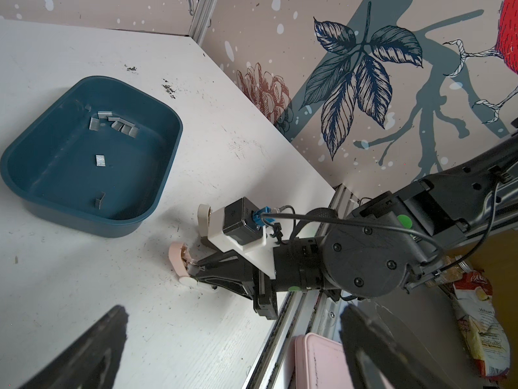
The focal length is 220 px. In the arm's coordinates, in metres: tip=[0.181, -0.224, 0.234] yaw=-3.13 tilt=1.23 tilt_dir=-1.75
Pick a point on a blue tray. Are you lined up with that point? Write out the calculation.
Blue tray: at (50, 169)
Going straight down, the gripper lands at: (136, 366)
Gap right in the image ≈ -0.170 m
Gap up in the image ≈ 0.197 m
Image right, in the arm's axes = (cos(yaw), sin(yaw)) = (cos(-3.13), sin(-3.13)) = (-1.000, -0.012)
Image up, in the arm's axes = (-sin(yaw), cos(yaw)) = (0.012, -1.000)
Move = gap right × image right + gap up × image up = -0.170 × (-1.000, -0.012) + 0.197 × (0.012, -1.000) = (0.172, -0.195) m
Target = tip + move = (0.181, -0.224) + (0.172, -0.195) = (0.353, -0.419) m
Distance to move = √(0.172² + (-0.195)²) = 0.260 m
Lined up (within 0.02 m)? 0.260 ≥ 0.02, so no
